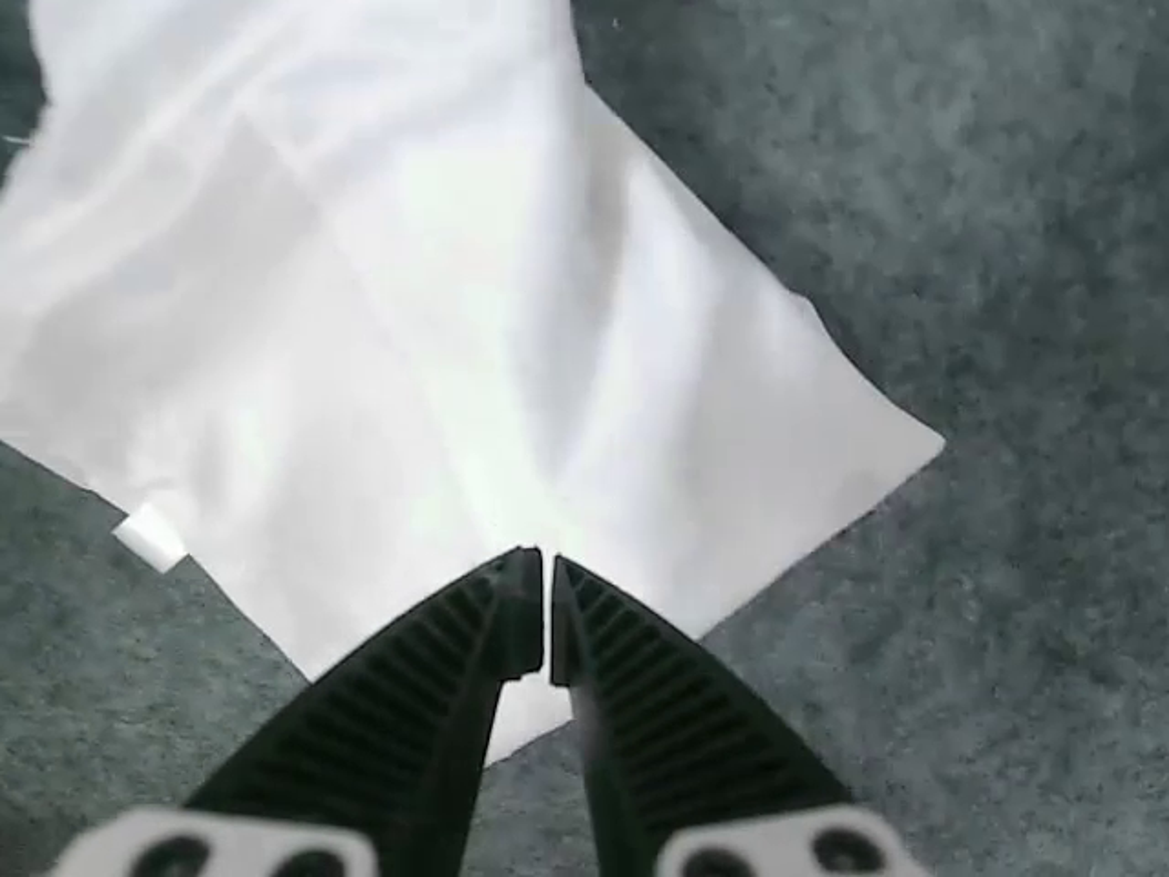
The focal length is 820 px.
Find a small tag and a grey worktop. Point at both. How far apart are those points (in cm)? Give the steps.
Small tag: pixel (152, 538), depth ≈ 20.7 cm
Grey worktop: pixel (996, 220), depth ≈ 17.8 cm
Difference in the image plane ≈ 21.0 cm
Depth difference = 20.7 − 17.8 = 2.9 cm
Straight-line distance = √(difference in the image plane² + depth difference²) = √(21.0² + 2.9²) = 21.2 cm
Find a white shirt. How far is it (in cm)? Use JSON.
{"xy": [422, 311], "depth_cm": 18.5}
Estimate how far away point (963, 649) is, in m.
0.223
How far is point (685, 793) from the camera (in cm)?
8.3
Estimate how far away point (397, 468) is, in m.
0.200
